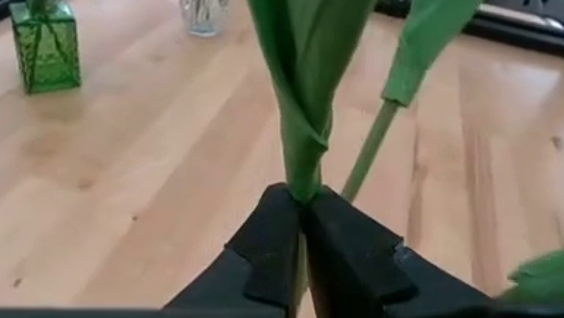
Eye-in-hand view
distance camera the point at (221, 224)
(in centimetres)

34.6

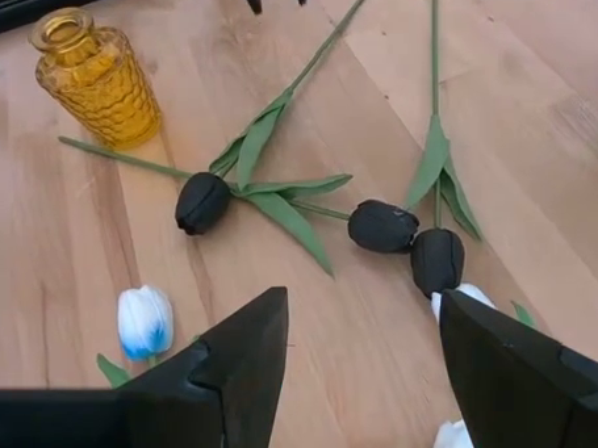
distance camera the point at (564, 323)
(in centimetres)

25.1

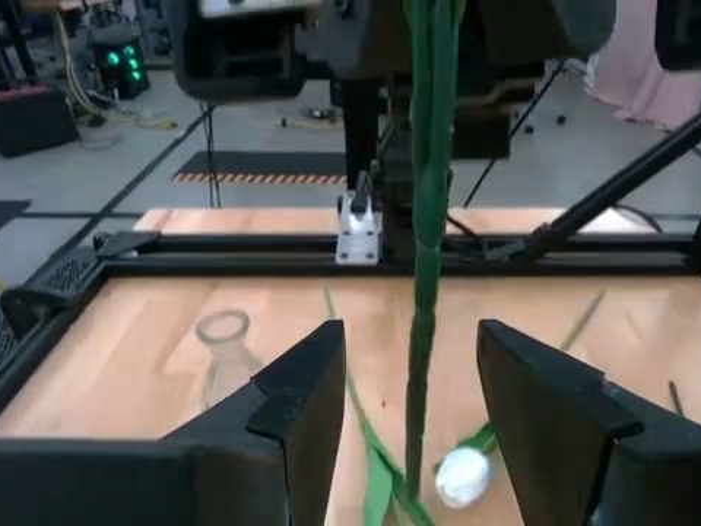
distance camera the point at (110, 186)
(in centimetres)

296.7

